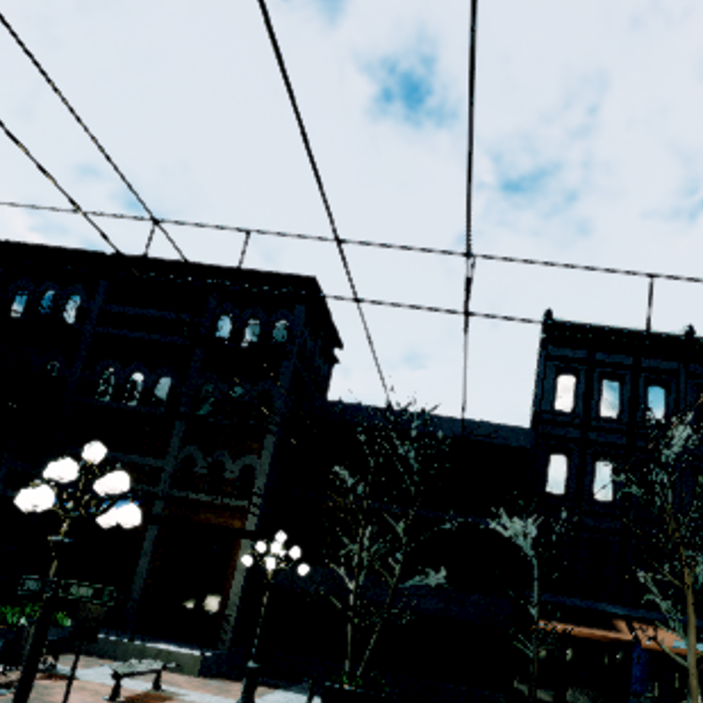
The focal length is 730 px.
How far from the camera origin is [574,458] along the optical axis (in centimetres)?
2510

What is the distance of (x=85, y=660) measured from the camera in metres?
18.5

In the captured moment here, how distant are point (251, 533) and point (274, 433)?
314cm

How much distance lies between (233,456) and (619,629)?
13.3m

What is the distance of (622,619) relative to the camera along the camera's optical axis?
22587mm

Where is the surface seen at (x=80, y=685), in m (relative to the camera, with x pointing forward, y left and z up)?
(14.92, 5.42, -6.87)

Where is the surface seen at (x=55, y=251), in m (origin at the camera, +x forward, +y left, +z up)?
(26.71, 10.34, 3.39)

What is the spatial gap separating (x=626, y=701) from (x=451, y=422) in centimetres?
1050

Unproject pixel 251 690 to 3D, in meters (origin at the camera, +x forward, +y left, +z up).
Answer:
(15.32, 2.06, -7.26)

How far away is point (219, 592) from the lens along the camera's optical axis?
22.1 m

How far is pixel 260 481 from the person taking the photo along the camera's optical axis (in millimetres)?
22675

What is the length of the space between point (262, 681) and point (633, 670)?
1183cm

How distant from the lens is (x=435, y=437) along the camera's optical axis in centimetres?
2500

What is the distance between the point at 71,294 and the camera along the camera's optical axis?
2631cm

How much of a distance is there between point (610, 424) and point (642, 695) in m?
8.89

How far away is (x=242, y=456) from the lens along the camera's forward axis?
2320 cm

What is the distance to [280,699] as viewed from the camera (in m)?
17.2
